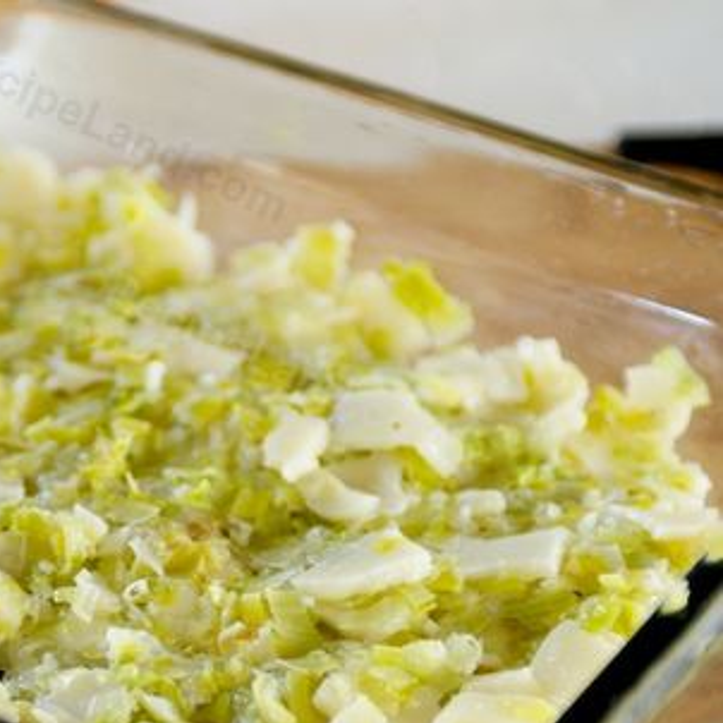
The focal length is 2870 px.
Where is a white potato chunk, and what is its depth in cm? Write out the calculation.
Location: (367, 568)
Endpoints: (293, 582), (429, 554)
Span in pixels = sqrt((429 - 293)^2 + (582 - 554)^2) = 139 px
Real span: about 2.5 cm
Distance from the camera = focal length * real span / span in pixels = 2870 * 2.5 / 139 = 51.6 cm
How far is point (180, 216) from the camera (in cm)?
61.6
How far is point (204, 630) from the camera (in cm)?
51.5
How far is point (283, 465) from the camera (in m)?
0.545
